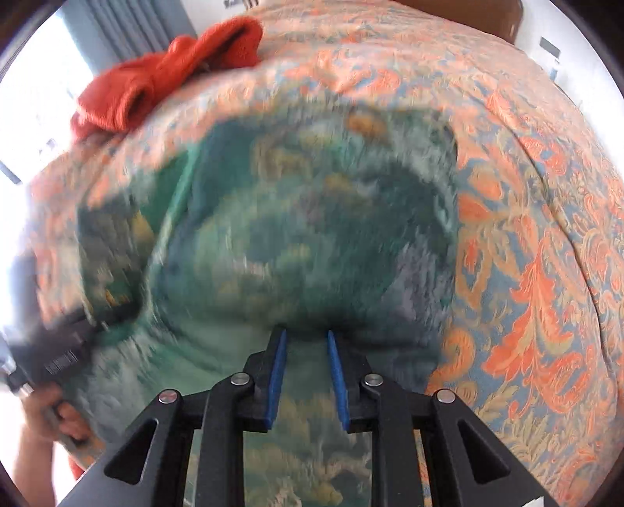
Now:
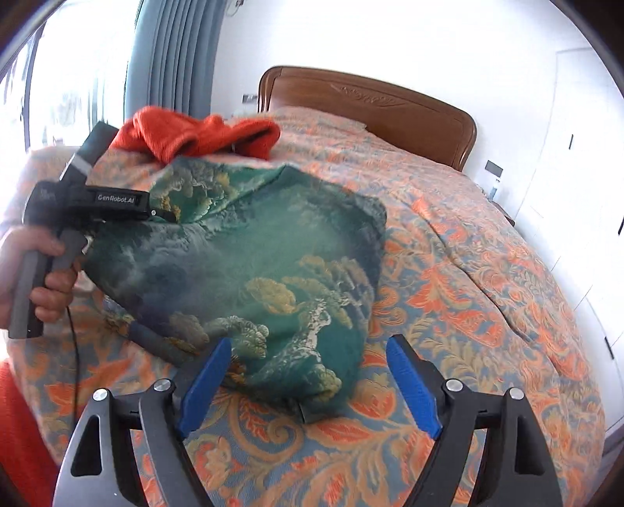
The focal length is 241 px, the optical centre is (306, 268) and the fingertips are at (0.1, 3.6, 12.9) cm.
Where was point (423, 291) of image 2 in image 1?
[513, 335]
